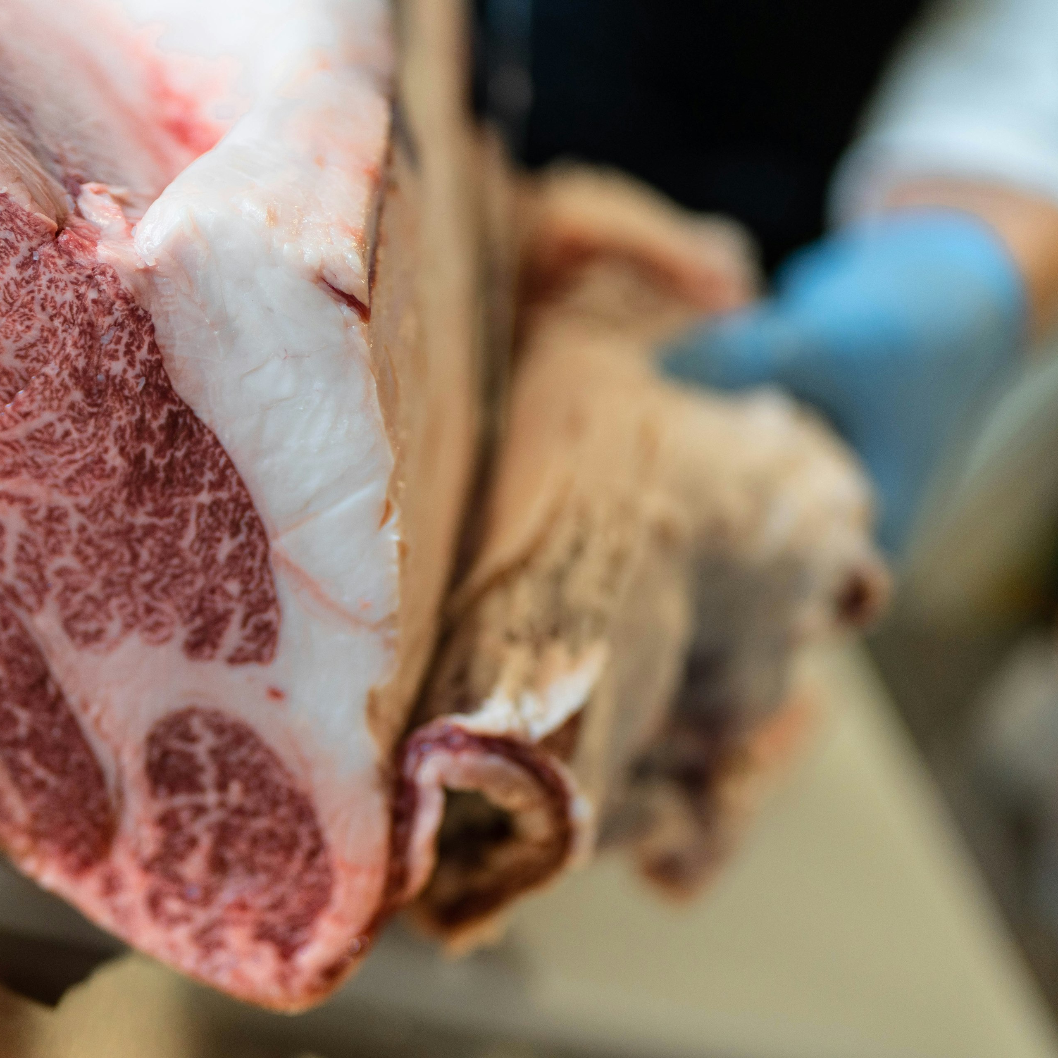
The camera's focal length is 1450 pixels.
Relative to the camera, the spot at <5, 595> sits at a depth of 0.292 metres.
Seen from the camera, the blue rubber glove lies at a depth of 0.577 metres.
The nearer to the camera, of the spot at <53, 721> and the spot at <659, 110>, is the spot at <53, 721>.
The distance between the lens and the spot at <798, 588> is 0.418 metres.
Measured in 3D, the distance from the spot at <798, 588> to the blue rubber glove at pixel <881, 343> is 0.199 metres.
The spot at <5, 595> and the spot at <53, 721> are 0.032 metres apart.
